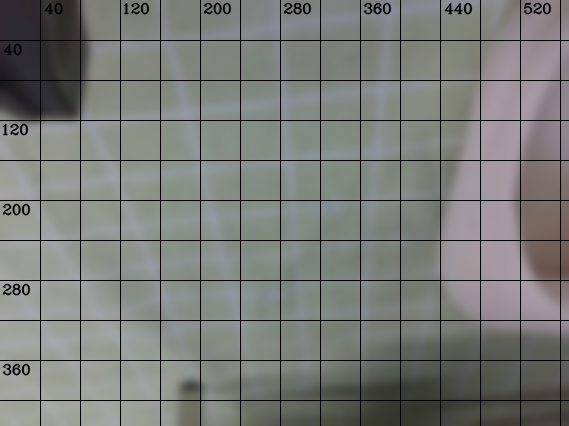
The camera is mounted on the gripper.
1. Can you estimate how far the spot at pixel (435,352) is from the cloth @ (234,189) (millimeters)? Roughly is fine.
260
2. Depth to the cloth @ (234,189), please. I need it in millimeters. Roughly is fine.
305
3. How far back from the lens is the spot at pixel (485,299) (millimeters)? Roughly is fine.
318
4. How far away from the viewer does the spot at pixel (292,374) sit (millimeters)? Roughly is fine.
474
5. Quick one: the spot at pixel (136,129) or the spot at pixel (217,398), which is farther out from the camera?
spot at pixel (217,398)
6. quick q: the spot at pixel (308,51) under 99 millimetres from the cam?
no
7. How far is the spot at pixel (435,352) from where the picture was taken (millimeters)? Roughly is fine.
465
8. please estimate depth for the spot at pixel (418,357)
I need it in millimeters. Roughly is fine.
468
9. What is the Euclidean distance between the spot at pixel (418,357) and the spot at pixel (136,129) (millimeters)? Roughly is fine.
321
